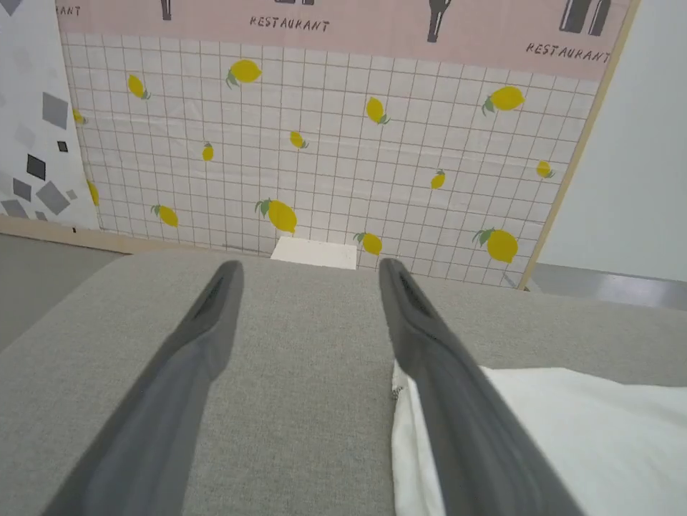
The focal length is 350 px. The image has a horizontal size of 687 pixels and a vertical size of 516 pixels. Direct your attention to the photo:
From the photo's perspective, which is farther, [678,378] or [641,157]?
[641,157]

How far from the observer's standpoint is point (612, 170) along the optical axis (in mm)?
1091

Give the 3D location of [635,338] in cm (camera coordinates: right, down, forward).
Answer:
(32.0, 8.9, 42.2)

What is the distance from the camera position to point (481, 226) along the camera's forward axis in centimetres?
98.2

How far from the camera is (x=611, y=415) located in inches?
12.28

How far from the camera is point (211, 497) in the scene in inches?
8.21

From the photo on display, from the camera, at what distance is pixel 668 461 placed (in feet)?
0.910

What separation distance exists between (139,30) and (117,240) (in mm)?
620

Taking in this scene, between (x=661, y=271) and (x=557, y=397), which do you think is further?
(x=661, y=271)

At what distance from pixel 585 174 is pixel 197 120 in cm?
110.5

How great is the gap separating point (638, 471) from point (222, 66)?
0.950 meters

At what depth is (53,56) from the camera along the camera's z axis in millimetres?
776

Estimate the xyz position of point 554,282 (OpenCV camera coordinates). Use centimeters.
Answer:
(70.7, 8.2, 128.4)

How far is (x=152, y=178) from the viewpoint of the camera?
94.0 cm

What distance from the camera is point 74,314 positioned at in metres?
0.328

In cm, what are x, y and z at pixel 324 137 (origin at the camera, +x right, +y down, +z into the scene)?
(-5.0, -30.3, 87.8)

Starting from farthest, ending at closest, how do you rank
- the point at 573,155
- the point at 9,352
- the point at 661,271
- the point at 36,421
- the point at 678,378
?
1. the point at 661,271
2. the point at 573,155
3. the point at 678,378
4. the point at 9,352
5. the point at 36,421

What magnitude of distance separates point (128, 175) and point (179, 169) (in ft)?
0.542

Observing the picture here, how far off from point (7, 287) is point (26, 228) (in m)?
0.270

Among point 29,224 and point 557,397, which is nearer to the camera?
point 557,397

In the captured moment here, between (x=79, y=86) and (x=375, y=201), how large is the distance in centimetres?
84.1

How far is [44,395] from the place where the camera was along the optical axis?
9.69 inches

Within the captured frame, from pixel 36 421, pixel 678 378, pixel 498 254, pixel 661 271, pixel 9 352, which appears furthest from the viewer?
pixel 661 271
